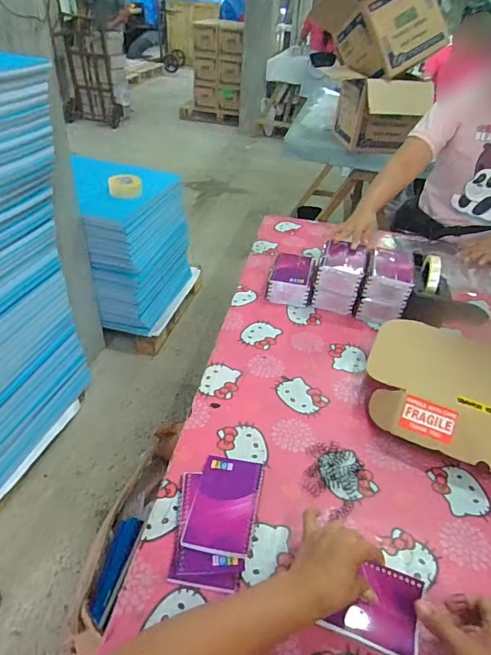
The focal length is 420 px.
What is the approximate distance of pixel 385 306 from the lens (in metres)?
0.888

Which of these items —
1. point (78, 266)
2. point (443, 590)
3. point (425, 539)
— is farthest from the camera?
point (78, 266)

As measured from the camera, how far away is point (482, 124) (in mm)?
1118

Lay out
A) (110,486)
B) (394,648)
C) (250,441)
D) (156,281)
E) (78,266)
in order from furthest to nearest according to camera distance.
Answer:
1. (156,281)
2. (78,266)
3. (110,486)
4. (250,441)
5. (394,648)

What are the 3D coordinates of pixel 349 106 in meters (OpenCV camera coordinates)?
(0.496, -1.052, 2.003)

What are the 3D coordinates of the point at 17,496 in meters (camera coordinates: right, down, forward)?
(-0.757, 0.561, 1.405)

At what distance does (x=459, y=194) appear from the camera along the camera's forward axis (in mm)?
1209

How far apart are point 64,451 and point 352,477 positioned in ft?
4.295

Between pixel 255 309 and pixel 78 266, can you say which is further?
pixel 78 266

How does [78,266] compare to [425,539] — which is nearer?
[425,539]

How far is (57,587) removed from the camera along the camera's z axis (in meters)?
1.246

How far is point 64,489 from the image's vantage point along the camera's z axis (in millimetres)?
1467

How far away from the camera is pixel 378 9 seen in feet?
5.618

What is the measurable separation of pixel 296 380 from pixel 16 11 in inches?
47.75

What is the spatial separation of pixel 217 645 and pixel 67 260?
1.618 m

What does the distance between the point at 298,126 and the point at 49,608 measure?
2284mm

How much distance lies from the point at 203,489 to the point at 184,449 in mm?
88

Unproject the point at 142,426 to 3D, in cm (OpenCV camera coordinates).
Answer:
(-42.2, 40.5, 172.6)

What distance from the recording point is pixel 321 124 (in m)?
2.215

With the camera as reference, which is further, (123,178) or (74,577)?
(123,178)

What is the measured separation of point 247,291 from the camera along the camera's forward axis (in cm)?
98.1

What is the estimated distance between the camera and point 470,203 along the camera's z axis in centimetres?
120.5

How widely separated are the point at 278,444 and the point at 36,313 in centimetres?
101.9
